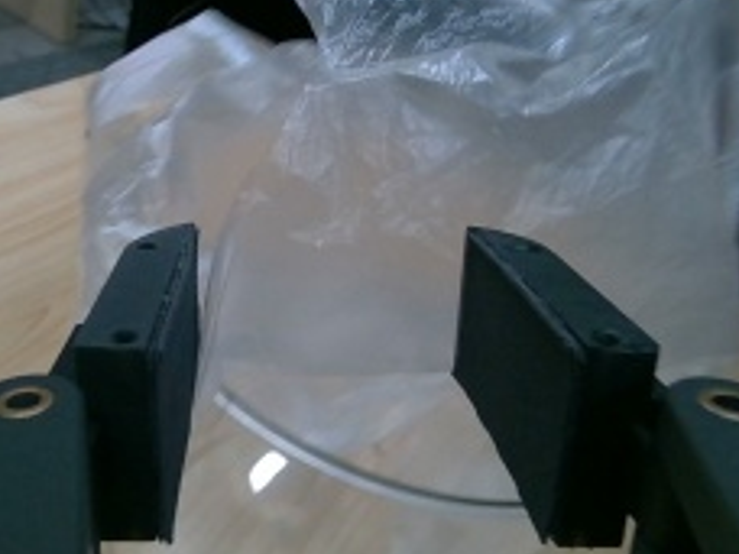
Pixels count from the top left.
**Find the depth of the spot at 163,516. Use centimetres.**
Approx. 7.6 centimetres.

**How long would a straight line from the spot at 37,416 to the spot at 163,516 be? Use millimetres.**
Approx. 20 millimetres.

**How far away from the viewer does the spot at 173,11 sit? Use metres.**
Approx. 1.564 metres.

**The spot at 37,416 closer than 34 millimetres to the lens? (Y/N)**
N.

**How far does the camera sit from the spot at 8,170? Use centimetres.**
Approx. 41.8 centimetres.

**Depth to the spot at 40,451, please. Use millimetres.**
Approx. 58 millimetres.

